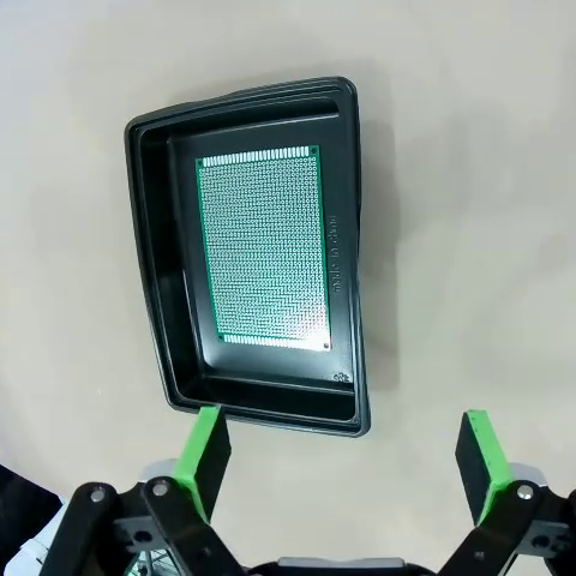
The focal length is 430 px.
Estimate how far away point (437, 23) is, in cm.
18.6
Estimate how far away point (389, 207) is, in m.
0.224
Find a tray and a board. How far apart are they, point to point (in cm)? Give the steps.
Tray: pixel (151, 301), depth ~ 24.9 cm
Board: pixel (267, 246), depth ~ 24.9 cm
Offset across the image ~ 8.0 cm
Depth offset = 24.9 - 24.9 = 0.0 cm
Straight-line distance = sqrt(offset across the image**2 + depth offset**2) = sqrt(8.0**2 + 0.0**2) = 8.0 cm
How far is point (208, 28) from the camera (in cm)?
21.8
